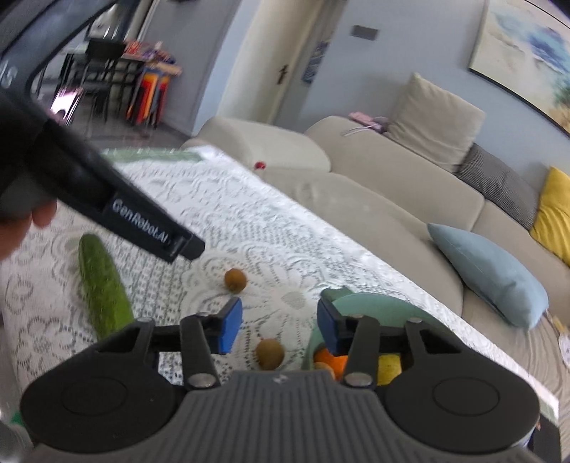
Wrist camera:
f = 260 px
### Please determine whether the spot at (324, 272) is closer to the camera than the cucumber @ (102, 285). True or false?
False.

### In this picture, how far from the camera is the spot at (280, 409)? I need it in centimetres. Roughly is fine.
4 cm.

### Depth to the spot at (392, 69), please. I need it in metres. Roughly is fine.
1.20 m.

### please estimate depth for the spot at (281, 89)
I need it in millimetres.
2686 mm.

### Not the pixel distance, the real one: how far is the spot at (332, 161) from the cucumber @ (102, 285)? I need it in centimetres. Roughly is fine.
124 cm.

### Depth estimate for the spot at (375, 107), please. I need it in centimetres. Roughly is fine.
130 cm.

